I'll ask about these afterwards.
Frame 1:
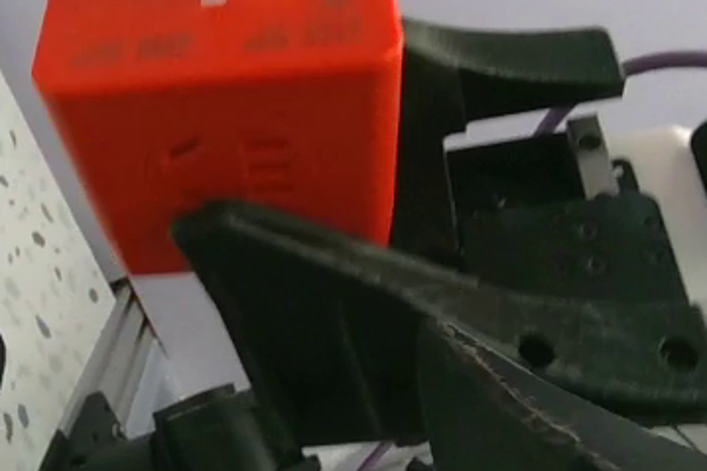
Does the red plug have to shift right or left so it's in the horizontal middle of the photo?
right
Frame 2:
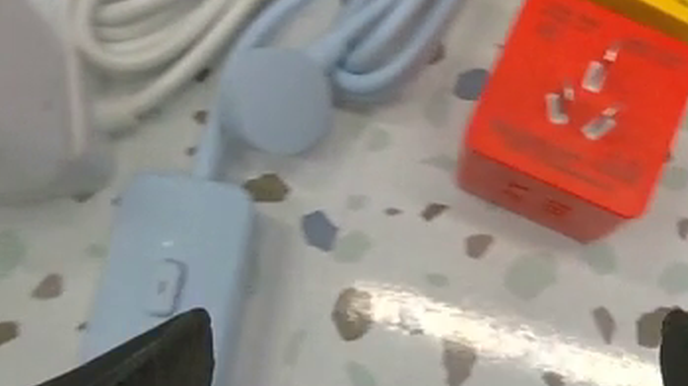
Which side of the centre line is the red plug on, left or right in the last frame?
right
